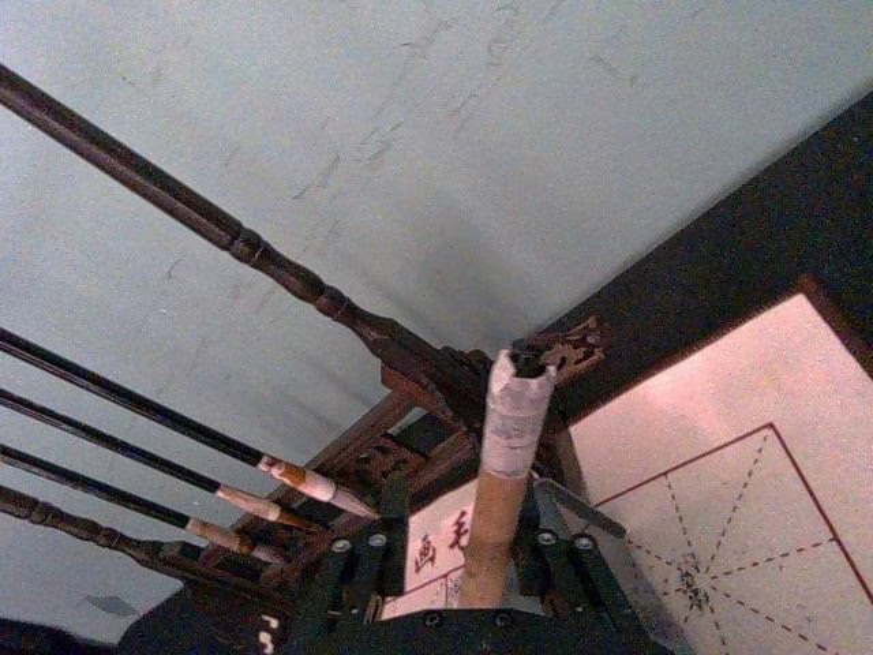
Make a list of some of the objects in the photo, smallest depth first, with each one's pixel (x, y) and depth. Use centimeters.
1. white calligraphy practice sheet: [738, 474], 22.2 cm
2. calligraphy brush: [306, 481], 28.5 cm

